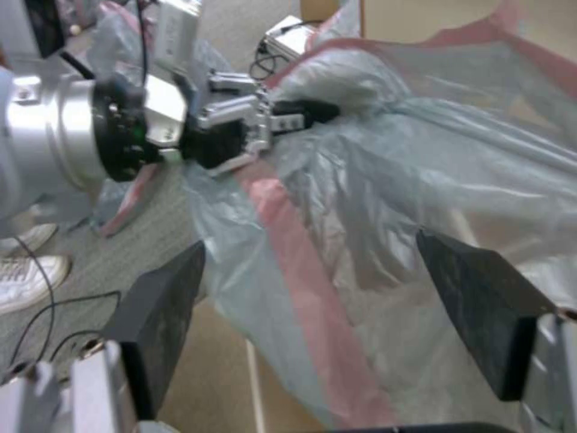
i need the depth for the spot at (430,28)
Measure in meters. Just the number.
0.398
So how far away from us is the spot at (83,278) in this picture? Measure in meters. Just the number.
0.852
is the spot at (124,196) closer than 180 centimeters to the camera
Yes
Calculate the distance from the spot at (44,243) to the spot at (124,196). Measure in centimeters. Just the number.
32.3
